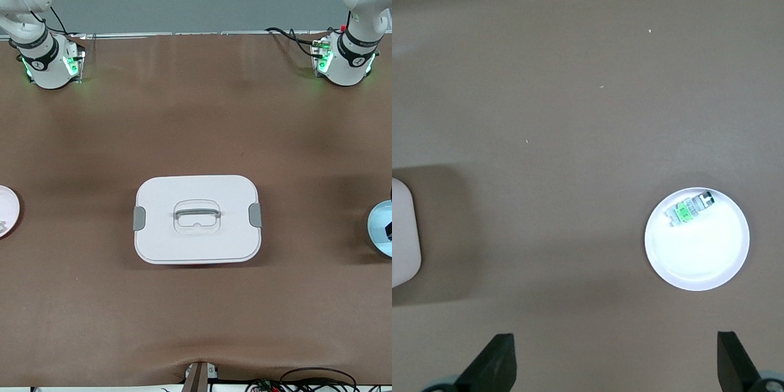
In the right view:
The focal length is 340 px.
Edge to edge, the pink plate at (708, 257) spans 18.5 centimeters.
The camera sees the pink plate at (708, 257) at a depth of 62.1 centimeters.
